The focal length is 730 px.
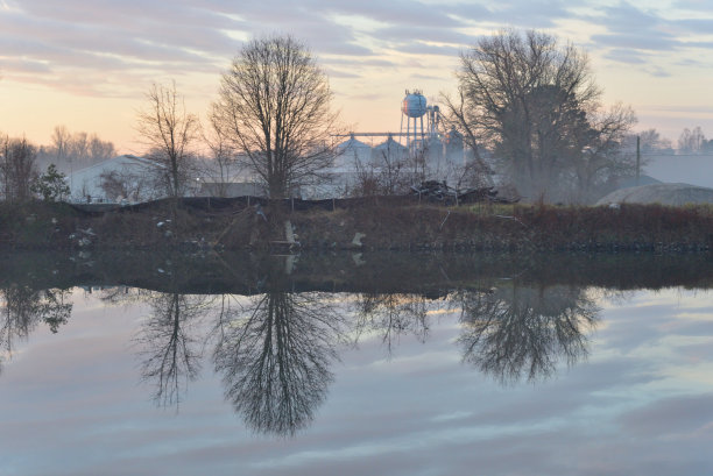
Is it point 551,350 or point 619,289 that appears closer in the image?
point 551,350

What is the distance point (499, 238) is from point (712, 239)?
860 centimetres

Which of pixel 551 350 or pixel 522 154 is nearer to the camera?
pixel 551 350

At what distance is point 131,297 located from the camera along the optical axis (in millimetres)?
17750

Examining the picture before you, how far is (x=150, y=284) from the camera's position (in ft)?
65.3

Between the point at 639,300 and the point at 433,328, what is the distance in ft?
18.8

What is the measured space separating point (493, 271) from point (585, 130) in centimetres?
2631

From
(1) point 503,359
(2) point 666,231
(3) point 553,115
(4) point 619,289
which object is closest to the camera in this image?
(1) point 503,359

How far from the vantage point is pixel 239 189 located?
45250mm

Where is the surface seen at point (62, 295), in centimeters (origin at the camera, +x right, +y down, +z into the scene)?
(-732, 142, 1814)

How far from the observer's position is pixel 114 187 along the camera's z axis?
51062 mm

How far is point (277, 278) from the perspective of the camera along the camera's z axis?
20.5 meters

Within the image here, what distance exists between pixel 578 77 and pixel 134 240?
28.6 m

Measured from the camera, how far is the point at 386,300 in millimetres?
16438

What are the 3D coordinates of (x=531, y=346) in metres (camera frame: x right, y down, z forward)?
(2.72, 1.68, 11.29)

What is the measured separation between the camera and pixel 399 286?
61.7ft

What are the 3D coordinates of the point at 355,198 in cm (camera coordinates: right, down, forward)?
(-3, -177, 3256)

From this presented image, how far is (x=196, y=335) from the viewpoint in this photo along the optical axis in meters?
12.7

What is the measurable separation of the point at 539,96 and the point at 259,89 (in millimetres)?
18122

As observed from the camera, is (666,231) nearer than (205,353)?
No

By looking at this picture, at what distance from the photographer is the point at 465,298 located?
16625 mm

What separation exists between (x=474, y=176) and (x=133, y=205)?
631 inches

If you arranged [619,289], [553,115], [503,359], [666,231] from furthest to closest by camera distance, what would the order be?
1. [553,115]
2. [666,231]
3. [619,289]
4. [503,359]
